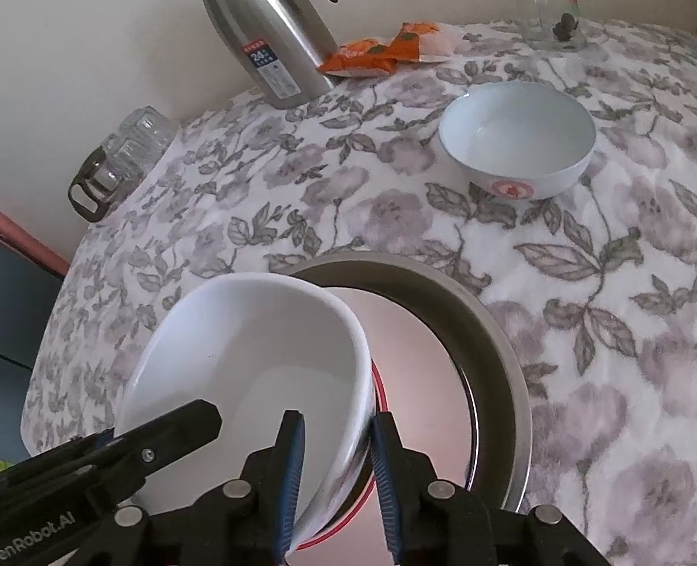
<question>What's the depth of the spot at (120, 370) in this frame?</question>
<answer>Roughly 347 mm from the viewpoint.</answer>
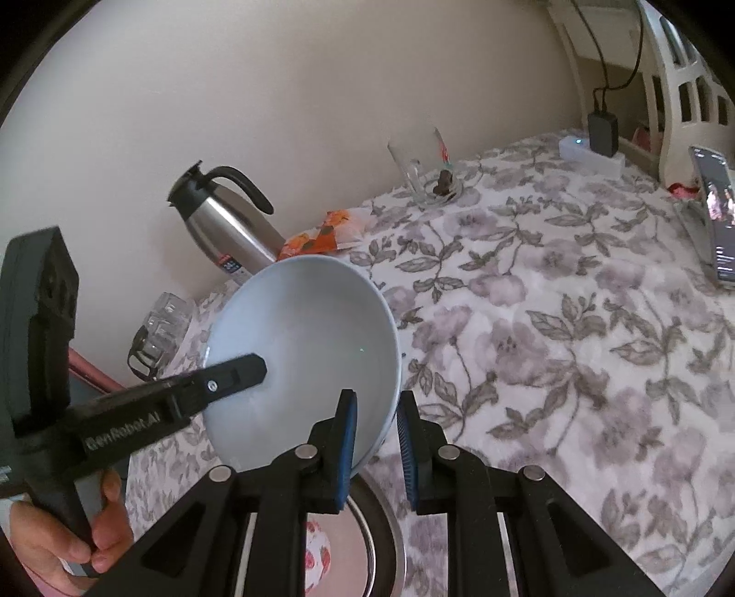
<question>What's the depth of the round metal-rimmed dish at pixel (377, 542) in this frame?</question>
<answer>Roughly 176 mm from the viewpoint.</answer>
